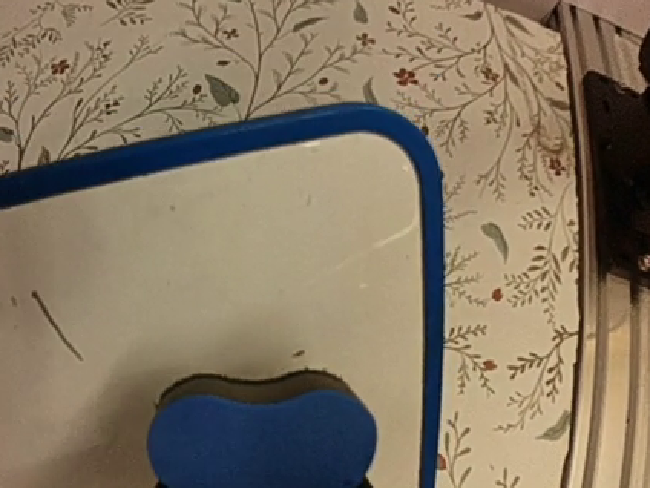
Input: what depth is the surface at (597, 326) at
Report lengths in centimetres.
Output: Around 30.1 centimetres.
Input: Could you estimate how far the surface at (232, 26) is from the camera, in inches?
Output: Around 14.3 inches.
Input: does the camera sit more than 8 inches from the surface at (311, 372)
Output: No.
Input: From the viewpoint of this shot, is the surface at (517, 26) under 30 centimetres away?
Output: No.
